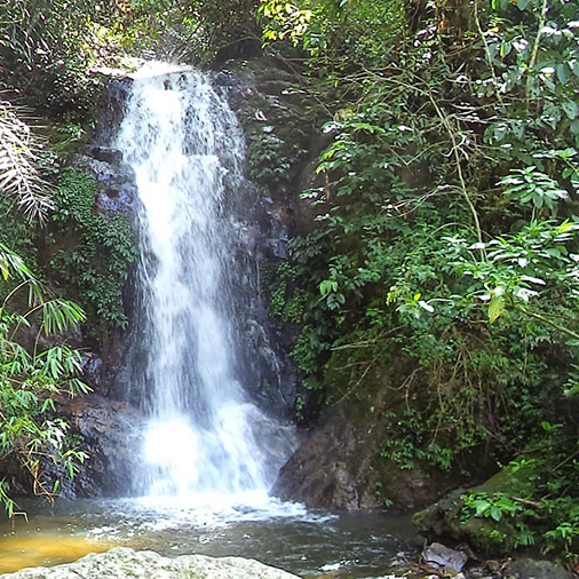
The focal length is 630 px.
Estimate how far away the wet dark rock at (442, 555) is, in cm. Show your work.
Endpoints: (423, 550), (465, 565)
Actual size ~ 34.9 cm
Size in pixels = sqrt((465 - 423)**2 + (565 - 550)**2) = 45 px
Distance = focal length * actual size / size in pixels = 630 * 34.9 / 45 = 488.6 cm
